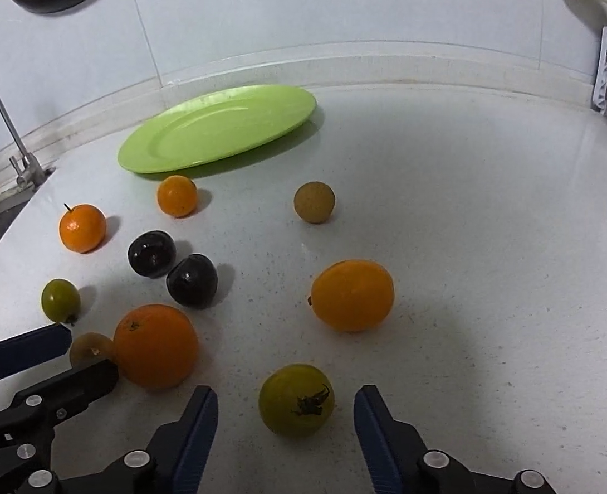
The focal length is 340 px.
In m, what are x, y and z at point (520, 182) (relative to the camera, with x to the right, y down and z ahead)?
(0.178, -0.060, 0.241)

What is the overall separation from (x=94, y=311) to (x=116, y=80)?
40.7cm

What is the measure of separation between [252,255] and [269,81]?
0.332 meters

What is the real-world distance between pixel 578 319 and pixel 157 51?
544 mm

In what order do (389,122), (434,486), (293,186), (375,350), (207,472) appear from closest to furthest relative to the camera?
1. (434,486)
2. (207,472)
3. (375,350)
4. (293,186)
5. (389,122)

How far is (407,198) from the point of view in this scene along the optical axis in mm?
231

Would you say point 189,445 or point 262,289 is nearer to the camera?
point 189,445

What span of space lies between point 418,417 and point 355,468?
1.32 inches

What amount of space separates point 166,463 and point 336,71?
475 millimetres

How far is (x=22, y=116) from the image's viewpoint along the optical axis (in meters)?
0.423

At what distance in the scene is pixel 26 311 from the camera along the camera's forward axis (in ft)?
0.650

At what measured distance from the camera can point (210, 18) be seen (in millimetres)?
379

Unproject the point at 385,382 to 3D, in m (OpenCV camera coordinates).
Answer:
(0.036, 0.057, 0.137)

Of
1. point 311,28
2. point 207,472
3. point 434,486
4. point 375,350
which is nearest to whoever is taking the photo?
point 434,486

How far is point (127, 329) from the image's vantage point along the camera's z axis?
133 mm

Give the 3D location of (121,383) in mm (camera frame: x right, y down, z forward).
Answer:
(-93, 67, 148)

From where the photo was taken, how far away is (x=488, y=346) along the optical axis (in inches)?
5.61

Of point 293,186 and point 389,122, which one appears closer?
point 293,186

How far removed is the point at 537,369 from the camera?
129 millimetres

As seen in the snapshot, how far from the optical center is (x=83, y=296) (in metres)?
0.199

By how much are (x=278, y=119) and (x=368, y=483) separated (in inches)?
12.85

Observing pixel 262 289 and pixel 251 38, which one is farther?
pixel 251 38

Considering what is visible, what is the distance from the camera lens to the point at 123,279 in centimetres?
20.6
